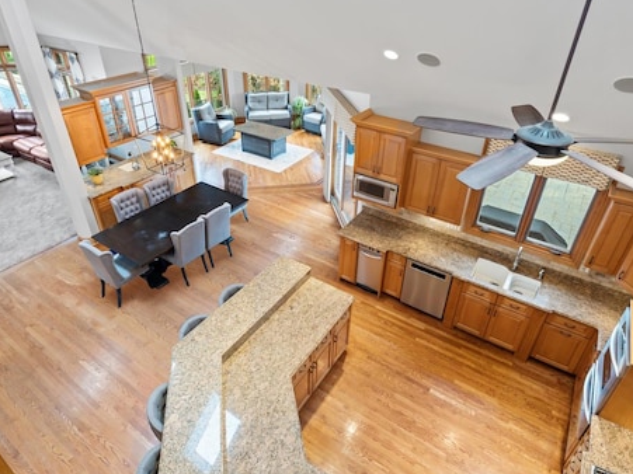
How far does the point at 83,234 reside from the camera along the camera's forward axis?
691 centimetres

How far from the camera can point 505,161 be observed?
2186 mm

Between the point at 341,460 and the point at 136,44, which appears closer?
the point at 341,460

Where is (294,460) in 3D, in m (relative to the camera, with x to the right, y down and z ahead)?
(-0.16, 1.62, 3.04)

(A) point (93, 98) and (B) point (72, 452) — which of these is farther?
(A) point (93, 98)

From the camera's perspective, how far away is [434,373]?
4.91 m

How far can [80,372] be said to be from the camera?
15.9 feet

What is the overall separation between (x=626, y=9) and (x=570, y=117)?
4.82 ft

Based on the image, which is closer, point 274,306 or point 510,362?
point 274,306

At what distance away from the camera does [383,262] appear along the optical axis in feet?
18.2

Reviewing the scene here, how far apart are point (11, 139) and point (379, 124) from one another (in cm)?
943

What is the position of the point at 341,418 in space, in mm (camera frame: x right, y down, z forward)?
(266, 1916, 4425)

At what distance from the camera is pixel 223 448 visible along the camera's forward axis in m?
3.04

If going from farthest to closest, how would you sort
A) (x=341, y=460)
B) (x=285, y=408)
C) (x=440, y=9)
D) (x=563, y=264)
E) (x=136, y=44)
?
(x=136, y=44)
(x=563, y=264)
(x=341, y=460)
(x=285, y=408)
(x=440, y=9)

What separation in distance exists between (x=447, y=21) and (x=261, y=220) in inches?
211

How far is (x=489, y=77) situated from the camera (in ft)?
11.4

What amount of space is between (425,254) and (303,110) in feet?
25.9

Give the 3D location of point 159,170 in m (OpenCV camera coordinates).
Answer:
(-2.95, -1.26, 7.50)

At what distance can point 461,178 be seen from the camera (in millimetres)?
2223

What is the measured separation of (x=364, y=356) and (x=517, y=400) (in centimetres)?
174

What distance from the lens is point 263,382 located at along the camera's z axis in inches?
142

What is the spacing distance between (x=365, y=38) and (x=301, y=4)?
648 millimetres

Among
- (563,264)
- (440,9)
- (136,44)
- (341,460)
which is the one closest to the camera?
(440,9)
